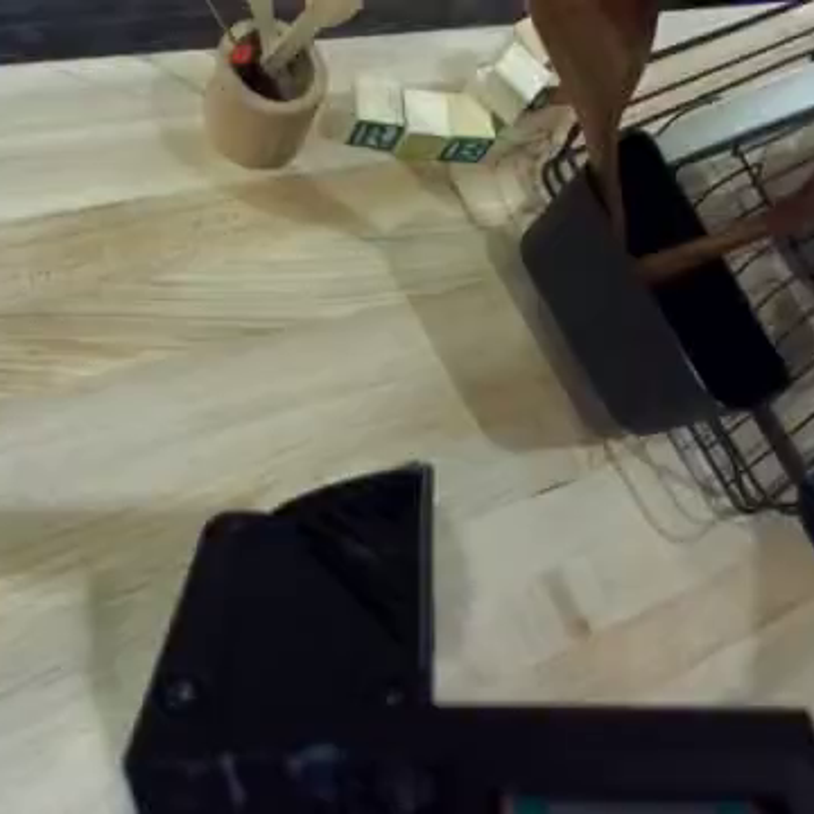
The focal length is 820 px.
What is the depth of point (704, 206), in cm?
61.8
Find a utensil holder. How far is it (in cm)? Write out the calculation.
Pixel: (256, 125)
Opposite edges: (210, 79), (313, 120)
Size in the image = sqrt((313 - 210)**2 + (120 - 79)**2) = 111 px
Real size ~ 5.7 cm
Depth = focal length * real size / size in the image = 820 * 5.7 / 111 = 42.1 cm
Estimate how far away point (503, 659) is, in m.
0.470
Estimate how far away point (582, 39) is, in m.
0.346
